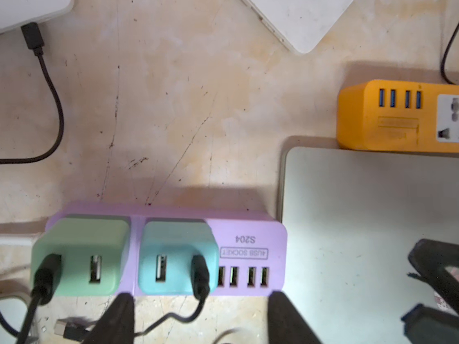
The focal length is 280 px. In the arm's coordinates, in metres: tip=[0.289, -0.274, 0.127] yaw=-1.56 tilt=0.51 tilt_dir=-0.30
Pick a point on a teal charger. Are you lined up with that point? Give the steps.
Teal charger: pixel (176, 240)
Going straight down, the gripper lands at: (184, 263)
Gap right in the image ≈ -0.003 m
Gap up in the image ≈ 0.010 m
Image right, in the arm's axes = (cos(yaw), sin(yaw)) = (cos(-1.56), sin(-1.56)) = (0.011, -1.000)
Image up, in the arm's axes = (-sin(yaw), cos(yaw)) = (1.000, 0.011)
Move = gap right × image right + gap up × image up = -0.003 × (0.011, -1.000) + 0.010 × (1.000, 0.011) = (0.010, 0.003) m
New position = tip + move = (0.289, -0.274) + (0.010, 0.003) = (0.299, -0.271) m
Length of the move = √(0.010² + 0.003²) = 0.010 m
Lined up (within 0.02 m)? 0.010 < 0.02, so yes
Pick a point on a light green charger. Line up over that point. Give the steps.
Light green charger: pixel (89, 240)
Going straight down, the gripper lands at: (184, 263)
Gap right in the image ≈ -0.044 m
Gap up in the image ≈ 0.011 m
Image right, in the arm's axes = (cos(yaw), sin(yaw)) = (cos(-1.56), sin(-1.56)) = (0.011, -1.000)
Image up, in the arm's axes = (-sin(yaw), cos(yaw)) = (1.000, 0.011)
Move = gap right × image right + gap up × image up = -0.044 × (0.011, -1.000) + 0.011 × (1.000, 0.011) = (0.011, 0.044) m
New position = tip + move = (0.289, -0.274) + (0.011, 0.044) = (0.300, -0.230) m
Length of the move = √(0.011² + 0.044²) = 0.045 m
Lined up already (within 0.02 m)? 0.045 ≥ 0.02, so no
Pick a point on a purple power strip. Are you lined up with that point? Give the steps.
Purple power strip: pixel (250, 234)
Going straight down, the gripper lands at: (184, 263)
Gap right in the image ≈ 0.051 m
Gap up in the image ≈ -0.002 m
Image right, in the arm's axes = (cos(yaw), sin(yaw)) = (cos(-1.56), sin(-1.56)) = (0.011, -1.000)
Image up, in the arm's axes = (-sin(yaw), cos(yaw)) = (1.000, 0.011)
Move = gap right × image right + gap up × image up = 0.051 × (0.011, -1.000) + (-0.002) × (1.000, 0.011) = (-0.001, -0.051) m
New position = tip + move = (0.289, -0.274) + (-0.001, -0.051) = (0.288, -0.325) m
Length of the move = √((-0.001)² + (-0.051)²) = 0.051 m
Lined up (within 0.02 m)? 0.051 ≥ 0.02, so no
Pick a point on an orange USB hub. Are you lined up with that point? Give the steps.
Orange USB hub: pixel (392, 115)
Going straight down, the gripper lands at: (184, 263)
Gap right in the image ≈ 0.160 m
Gap up in the image ≈ 0.075 m
Image right, in the arm's axes = (cos(yaw), sin(yaw)) = (cos(-1.56), sin(-1.56)) = (0.011, -1.000)
Image up, in the arm's axes = (-sin(yaw), cos(yaw)) = (1.000, 0.011)
Move = gap right × image right + gap up × image up = 0.160 × (0.011, -1.000) + 0.075 × (1.000, 0.011) = (0.077, -0.159) m
New position = tip + move = (0.289, -0.274) + (0.077, -0.159) = (0.366, -0.433) m
Length of the move = √(0.077² + (-0.159)²) = 0.177 m
Lined up (within 0.02 m)? 0.177 ≥ 0.02, so no
